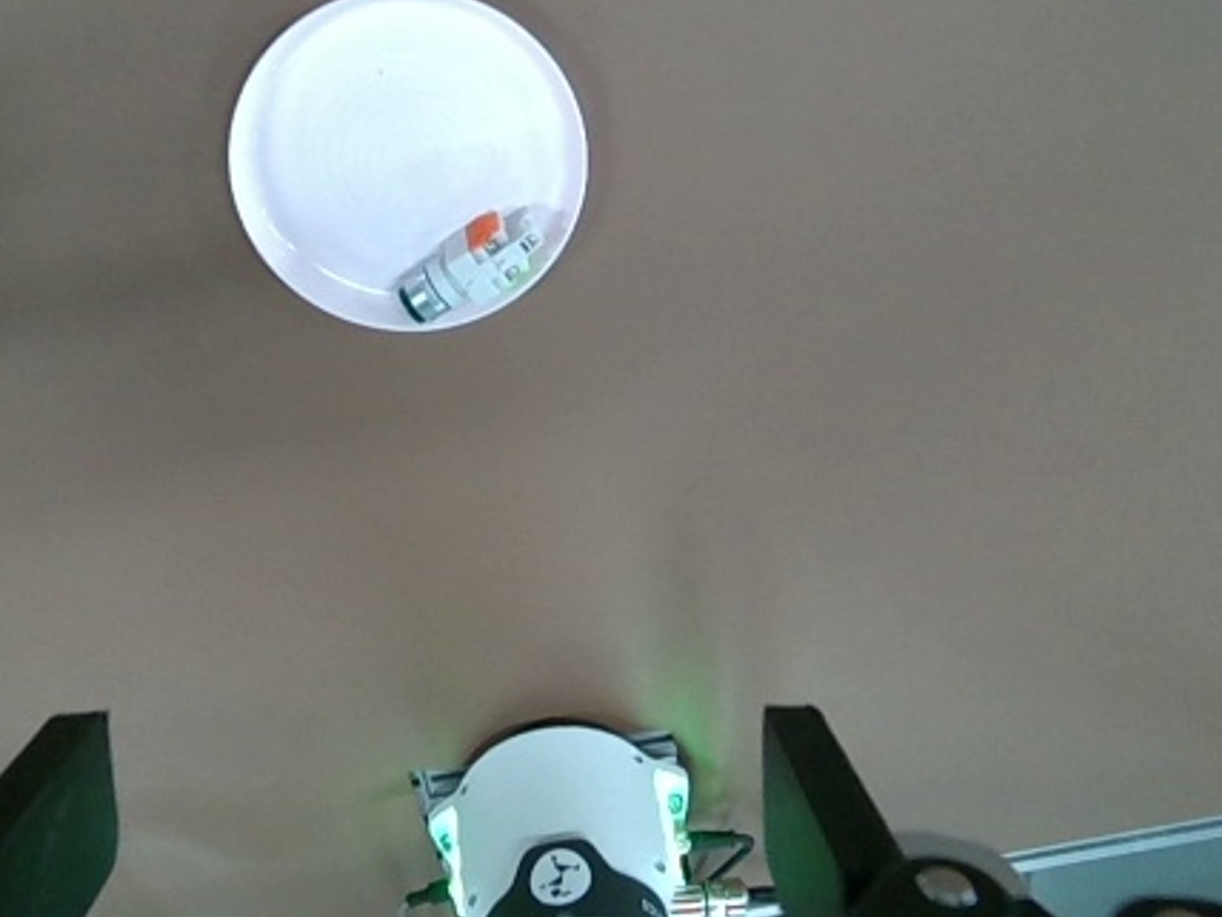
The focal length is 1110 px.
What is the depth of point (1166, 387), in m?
0.68
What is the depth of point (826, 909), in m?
0.12
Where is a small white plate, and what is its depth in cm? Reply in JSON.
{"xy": [406, 109], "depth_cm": 57.2}
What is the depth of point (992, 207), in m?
0.62
